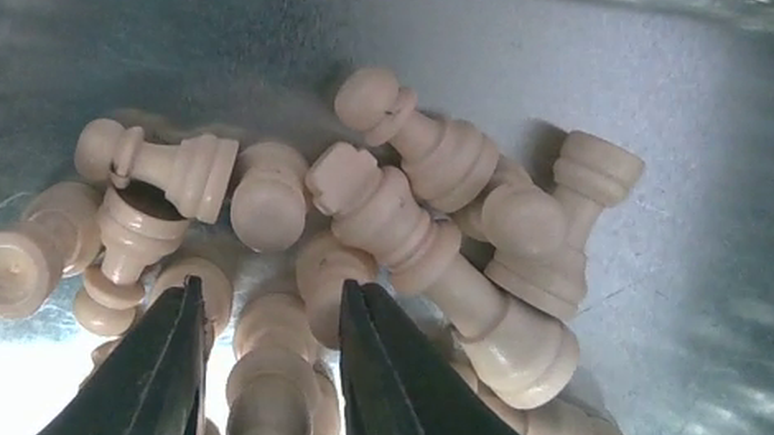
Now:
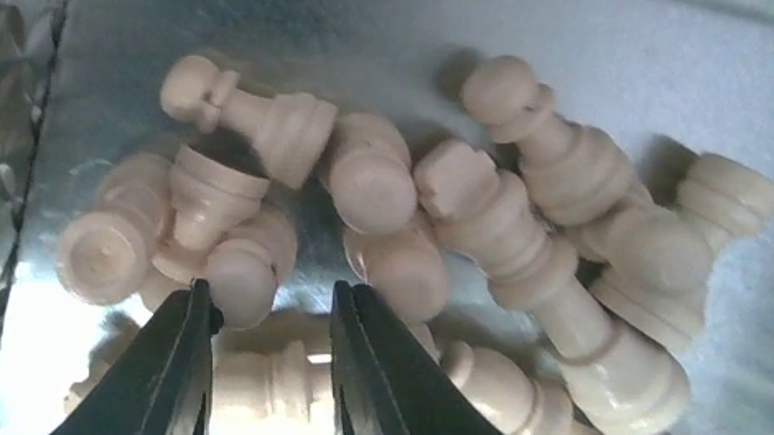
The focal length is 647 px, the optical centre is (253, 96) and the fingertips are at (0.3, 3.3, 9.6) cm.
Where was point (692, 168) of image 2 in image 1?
[563, 147]
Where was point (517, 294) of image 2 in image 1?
[409, 279]
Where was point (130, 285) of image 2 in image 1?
[37, 297]
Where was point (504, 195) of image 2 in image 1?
[383, 188]
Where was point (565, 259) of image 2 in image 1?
[449, 242]
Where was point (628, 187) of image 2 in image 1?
[496, 169]
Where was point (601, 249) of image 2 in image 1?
[483, 229]
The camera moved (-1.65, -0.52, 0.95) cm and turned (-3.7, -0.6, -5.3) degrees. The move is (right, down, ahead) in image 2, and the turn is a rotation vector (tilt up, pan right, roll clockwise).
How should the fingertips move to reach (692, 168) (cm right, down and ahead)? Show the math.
Same point in image 1: (563, 147)
Lens distortion: small
Without the rotation = (563, 147) rotated by (3.7, 0.6, 5.3) degrees = (566, 134)
Shift in x = 566 − 692 = -126 px
Pixels from centre = 566 − 253 = 313 px
Depth = (focal length × move right − pixels from centre × move ahead) ÷ shift = (647 × (-1.65) − 313 × 0.95) ÷ (-126) = (-1067.55 − 297.35) ÷ (-126) = -1364.9 ÷ (-126) = 10.8 cm
Right of the camera = (x − centre x) × depth ÷ focal length = (692 − 253) × 10.8 ÷ 647 = 7.3 cm
Down from the camera = (y − centre y) × depth ÷ focal length = (168 − 96) × 10.8 ÷ 647 = 1.2 cm
From the fingertips = (right, down, depth) − fingertips = (7.3, 1.2, 10.8) − (0.3, 3.3, 9.6) = (7.0, -2.1, 1.2) cm
Would closing now pinch that exact spot? no
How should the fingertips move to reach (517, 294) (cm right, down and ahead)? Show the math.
Same point in image 1: (409, 279)
Lens distortion: small
Without the rotation = (409, 279) rotated by (3.7, 0.6, 5.3) degrees = (398, 249)
Shift in x = 398 − 517 = -119 px
Pixels from centre = 398 − 253 = 145 px
Depth = (focal length × move right − pixels from centre × move ahead) ÷ shift = (647 × (-1.65) − 145 × 0.95) ÷ (-119) = (-1067.55 − 137.75) ÷ (-119) = -1205.3 ÷ (-119) = 10.1 cm
Right of the camera = (x − centre x) × depth ÷ focal length = (517 − 253) × 10.1 ÷ 647 = 4.1 cm
Down from the camera = (y − centre y) × depth ÷ focal length = (294 − 96) × 10.1 ÷ 647 = 3.1 cm
From the fingertips = (right, down, depth) − fingertips = (4.1, 3.1, 10.1) − (0.3, 3.3, 9.6) = (3.8, -0.2, 0.5) cm
Would closing now pinch that exact spot? maybe
